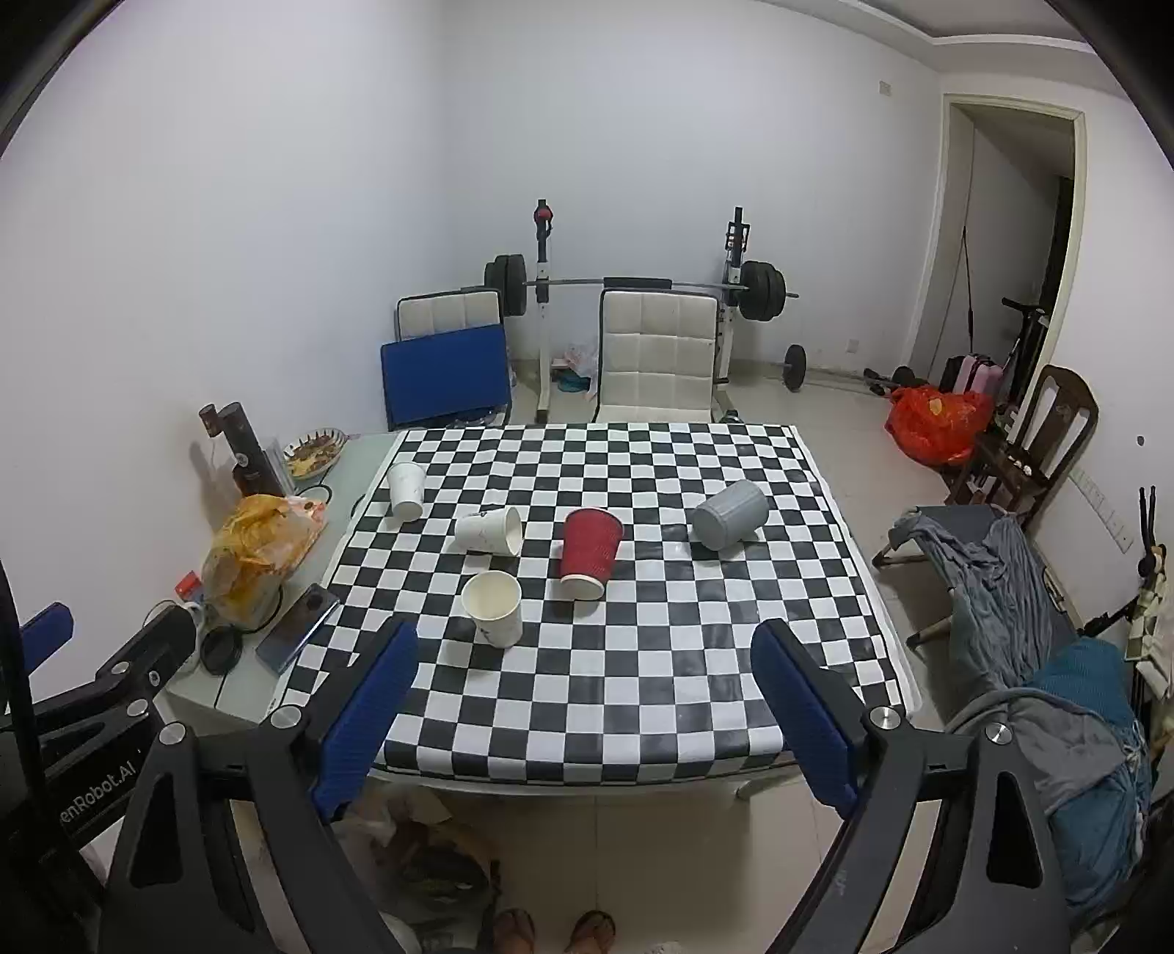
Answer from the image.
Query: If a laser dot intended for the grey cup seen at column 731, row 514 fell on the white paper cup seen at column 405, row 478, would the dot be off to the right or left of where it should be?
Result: left
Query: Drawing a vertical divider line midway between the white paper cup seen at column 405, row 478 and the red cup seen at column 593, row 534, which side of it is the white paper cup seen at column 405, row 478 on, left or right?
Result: left
